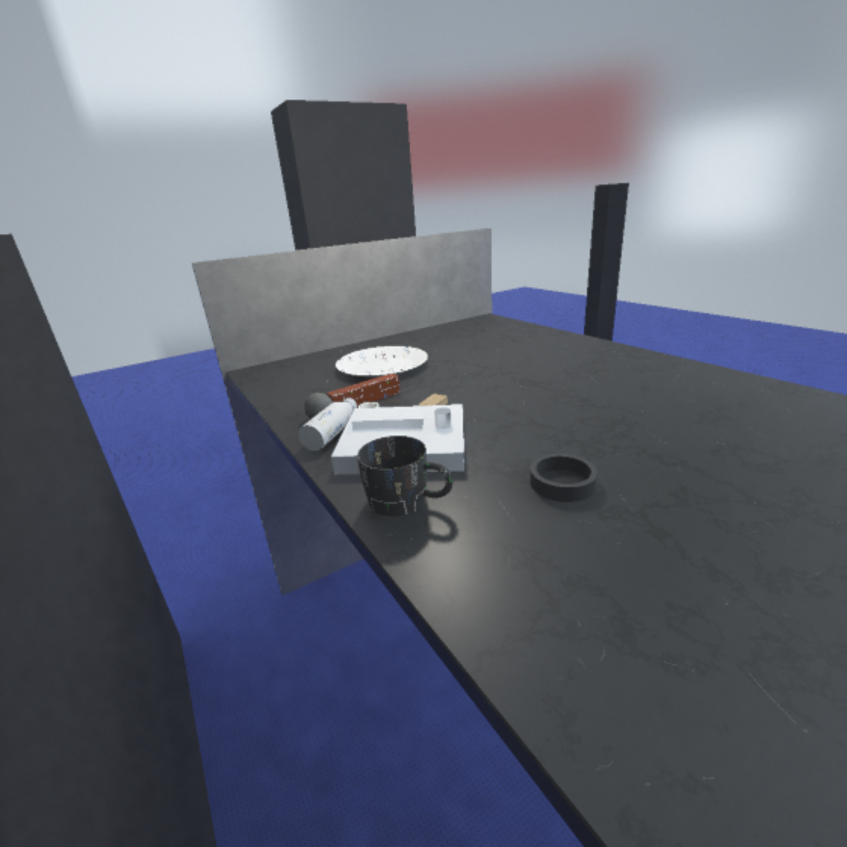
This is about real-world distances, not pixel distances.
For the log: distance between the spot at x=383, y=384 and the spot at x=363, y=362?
27 centimeters
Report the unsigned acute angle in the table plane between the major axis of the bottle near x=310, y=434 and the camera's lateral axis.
70°
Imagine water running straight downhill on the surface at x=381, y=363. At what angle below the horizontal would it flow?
1°
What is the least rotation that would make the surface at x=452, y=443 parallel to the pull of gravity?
90°
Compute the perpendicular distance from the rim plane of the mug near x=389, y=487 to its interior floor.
7 centimeters
